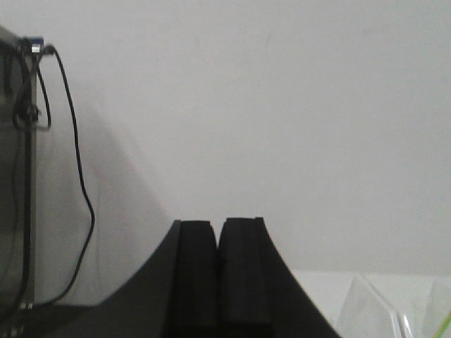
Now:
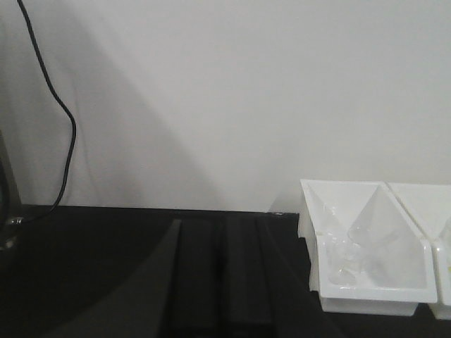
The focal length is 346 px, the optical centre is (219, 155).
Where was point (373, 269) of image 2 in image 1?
out of view
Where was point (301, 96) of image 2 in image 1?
[283, 198]
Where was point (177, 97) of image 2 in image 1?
[182, 198]
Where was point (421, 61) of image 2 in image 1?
[372, 172]
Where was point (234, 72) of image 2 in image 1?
[228, 178]
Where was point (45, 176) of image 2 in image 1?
[56, 271]
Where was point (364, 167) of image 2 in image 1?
[343, 263]
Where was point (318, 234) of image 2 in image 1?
hidden
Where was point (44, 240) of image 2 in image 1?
[46, 328]
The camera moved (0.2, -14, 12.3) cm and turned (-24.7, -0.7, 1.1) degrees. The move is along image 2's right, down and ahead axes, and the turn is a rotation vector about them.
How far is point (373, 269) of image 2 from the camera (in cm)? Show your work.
In image 1: out of view, so can't triangulate
Estimated depth: about 57.8 cm
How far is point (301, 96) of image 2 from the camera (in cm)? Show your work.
In image 1: (283, 198)
Lens distortion: small
Corrected for the turn = (283, 198) rotated by (24.7, 0.7, -1.1) degrees = (290, 44)
Disparity in y = 44 - 96 = -52 px
Pixels from centre = 44 - 155 = -111 px
Depth = (focal length * move down - pixels from centre * move ahead) / disparity = (346 * (-14) - (-111) * 12.3) / (-52) = (-4844 - (-1365.3)) / (-52) = -3478.7 / (-52) = 66.9 cm
